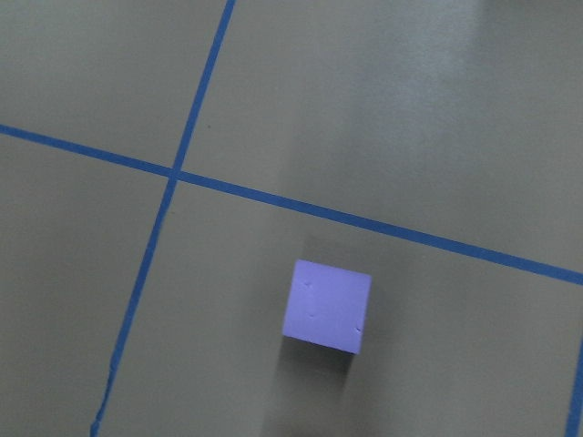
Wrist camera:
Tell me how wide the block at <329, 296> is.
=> 6.1 centimeters
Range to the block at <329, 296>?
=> 33.3 centimeters
